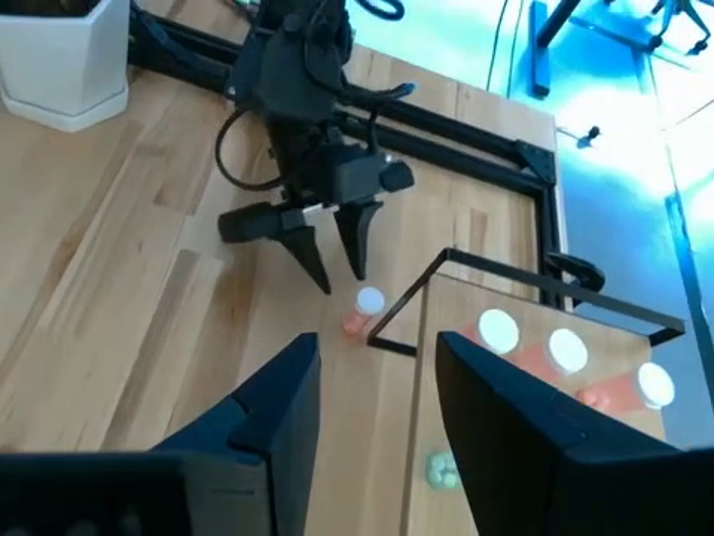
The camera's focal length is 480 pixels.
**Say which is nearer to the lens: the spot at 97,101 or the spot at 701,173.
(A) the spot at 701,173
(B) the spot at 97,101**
(B) the spot at 97,101

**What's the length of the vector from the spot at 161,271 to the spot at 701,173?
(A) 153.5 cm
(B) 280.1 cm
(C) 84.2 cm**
(B) 280.1 cm

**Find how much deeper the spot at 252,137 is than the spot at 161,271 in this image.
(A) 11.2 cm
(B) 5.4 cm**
(A) 11.2 cm

